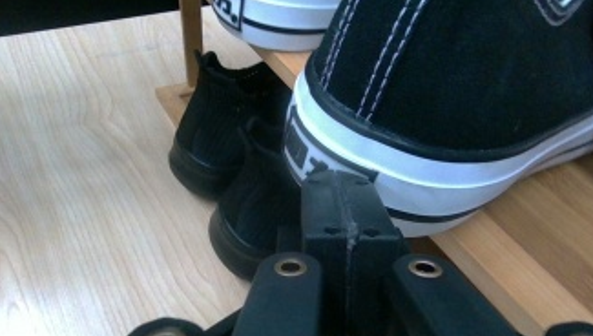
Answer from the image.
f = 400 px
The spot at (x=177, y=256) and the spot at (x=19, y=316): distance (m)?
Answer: 0.117 m
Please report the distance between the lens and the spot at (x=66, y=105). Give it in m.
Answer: 0.428 m
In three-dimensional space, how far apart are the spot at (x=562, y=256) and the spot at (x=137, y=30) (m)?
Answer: 0.554 m
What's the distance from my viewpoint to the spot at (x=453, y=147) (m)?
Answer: 0.131 m
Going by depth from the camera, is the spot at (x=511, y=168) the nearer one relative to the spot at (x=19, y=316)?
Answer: yep
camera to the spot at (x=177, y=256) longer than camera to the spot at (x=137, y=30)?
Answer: nope
